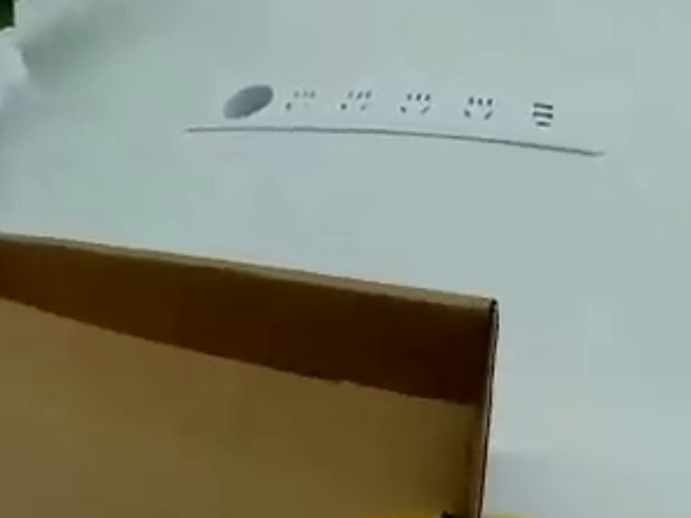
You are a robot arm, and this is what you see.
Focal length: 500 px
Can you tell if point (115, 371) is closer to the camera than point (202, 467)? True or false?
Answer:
False
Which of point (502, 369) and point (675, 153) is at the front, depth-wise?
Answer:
Point (502, 369)
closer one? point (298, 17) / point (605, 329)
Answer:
Point (605, 329)
